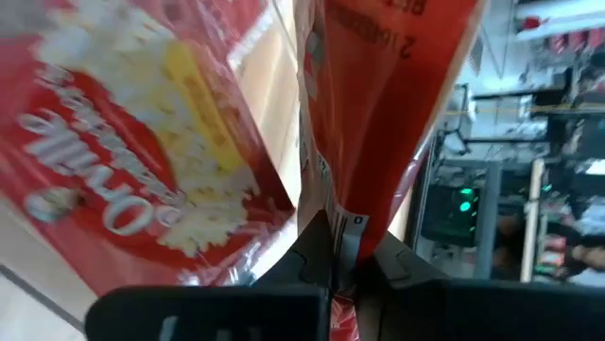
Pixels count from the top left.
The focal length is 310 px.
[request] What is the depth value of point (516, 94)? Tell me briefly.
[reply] Maybe 10.8 feet.
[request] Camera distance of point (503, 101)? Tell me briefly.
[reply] Somewhere near 11.0 feet.
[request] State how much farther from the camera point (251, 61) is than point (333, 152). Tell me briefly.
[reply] 0.7 feet more distance.
